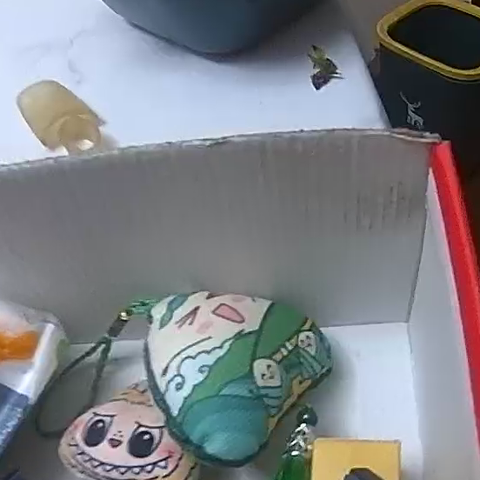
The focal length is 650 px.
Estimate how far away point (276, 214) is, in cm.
21.1
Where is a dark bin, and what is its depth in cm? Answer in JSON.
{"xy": [450, 71], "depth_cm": 99.3}
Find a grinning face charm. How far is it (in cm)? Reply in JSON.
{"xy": [129, 445], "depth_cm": 22.9}
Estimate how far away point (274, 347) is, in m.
0.224
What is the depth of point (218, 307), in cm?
23.2
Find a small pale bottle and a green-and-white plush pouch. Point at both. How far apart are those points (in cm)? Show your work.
Small pale bottle: pixel (59, 115), depth ≈ 36.2 cm
Green-and-white plush pouch: pixel (237, 380), depth ≈ 21.2 cm
Difference in the image plane ≈ 16.9 cm
Depth difference = 36.2 - 21.2 = 15.0 cm
Distance = √(difference in the image plane² + depth difference²) = √(16.9² + 15.0²) = 22.6 cm
